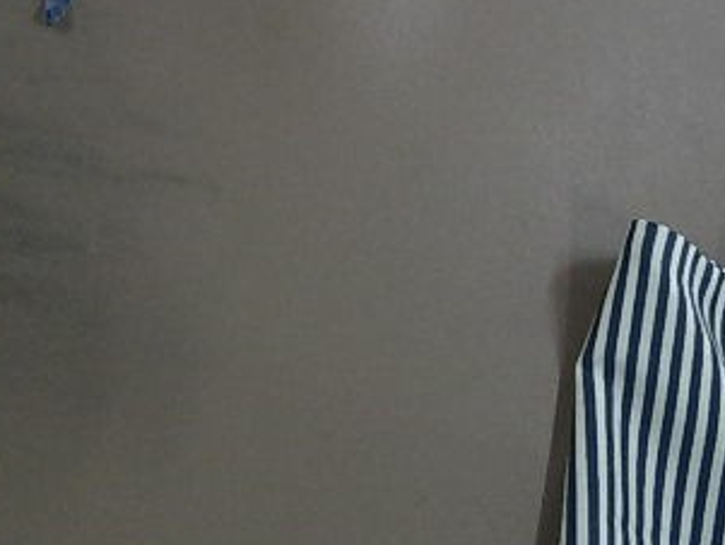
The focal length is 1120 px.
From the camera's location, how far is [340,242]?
30.5 cm

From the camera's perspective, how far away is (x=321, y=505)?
0.925 ft

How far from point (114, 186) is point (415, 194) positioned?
81mm

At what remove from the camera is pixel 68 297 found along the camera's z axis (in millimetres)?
277

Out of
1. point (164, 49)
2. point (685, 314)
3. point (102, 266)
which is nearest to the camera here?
point (102, 266)

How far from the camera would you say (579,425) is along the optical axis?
1.021ft

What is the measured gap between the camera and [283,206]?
30.3cm

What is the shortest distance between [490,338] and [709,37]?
0.144m

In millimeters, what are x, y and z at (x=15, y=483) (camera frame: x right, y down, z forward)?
(-76, 47, 261)

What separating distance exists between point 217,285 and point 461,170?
3.17 inches

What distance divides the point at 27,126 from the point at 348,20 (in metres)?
0.094

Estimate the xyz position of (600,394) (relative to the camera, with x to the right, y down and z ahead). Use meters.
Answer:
(0.068, 0.035, 0.316)

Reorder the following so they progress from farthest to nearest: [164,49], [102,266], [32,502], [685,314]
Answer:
[685,314] → [164,49] → [102,266] → [32,502]

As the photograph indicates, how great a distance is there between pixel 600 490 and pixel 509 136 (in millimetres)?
108

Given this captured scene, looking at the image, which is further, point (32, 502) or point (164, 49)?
point (164, 49)

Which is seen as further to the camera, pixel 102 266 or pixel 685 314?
pixel 685 314

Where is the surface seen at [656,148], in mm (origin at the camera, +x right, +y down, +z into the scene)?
(94, -40, 352)

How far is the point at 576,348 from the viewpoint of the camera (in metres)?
0.321

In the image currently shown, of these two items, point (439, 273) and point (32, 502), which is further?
point (439, 273)

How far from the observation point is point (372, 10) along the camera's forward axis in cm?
33.0

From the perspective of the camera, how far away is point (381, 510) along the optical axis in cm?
28.6

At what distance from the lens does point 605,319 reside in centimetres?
32.4

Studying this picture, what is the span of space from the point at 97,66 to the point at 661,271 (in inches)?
6.65
